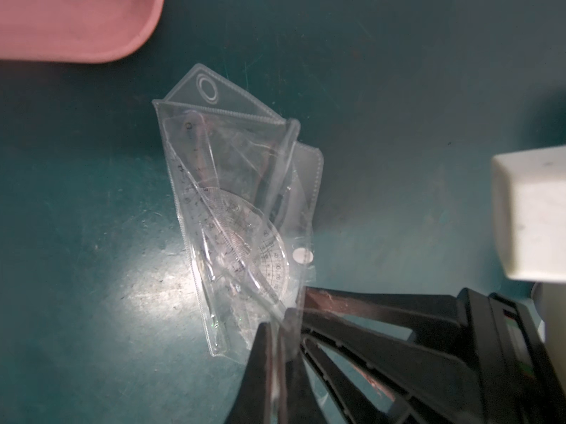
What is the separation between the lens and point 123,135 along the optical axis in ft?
0.375

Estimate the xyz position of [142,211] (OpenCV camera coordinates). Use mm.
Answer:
(-79, -1, 129)

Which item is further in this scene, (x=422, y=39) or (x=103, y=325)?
(x=422, y=39)

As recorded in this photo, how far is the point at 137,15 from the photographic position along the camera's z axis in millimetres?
99

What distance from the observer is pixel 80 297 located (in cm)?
12.9

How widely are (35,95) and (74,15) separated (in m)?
0.036

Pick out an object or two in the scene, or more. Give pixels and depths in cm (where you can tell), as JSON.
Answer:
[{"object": "straight ruler", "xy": [200, 165], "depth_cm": 13.0}, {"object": "protractor", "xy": [268, 257]}]

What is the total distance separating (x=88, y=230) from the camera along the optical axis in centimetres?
12.0

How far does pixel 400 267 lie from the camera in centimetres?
24.4

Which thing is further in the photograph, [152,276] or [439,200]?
[439,200]

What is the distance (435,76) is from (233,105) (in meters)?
0.164

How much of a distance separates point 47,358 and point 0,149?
0.110m

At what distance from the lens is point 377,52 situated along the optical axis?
0.528ft

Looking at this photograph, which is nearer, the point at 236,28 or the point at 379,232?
the point at 236,28

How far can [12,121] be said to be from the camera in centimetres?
9.5

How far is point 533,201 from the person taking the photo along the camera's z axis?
66 millimetres

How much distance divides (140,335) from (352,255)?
6.58 inches

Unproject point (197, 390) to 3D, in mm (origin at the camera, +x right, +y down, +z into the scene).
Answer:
(-66, 129, 184)
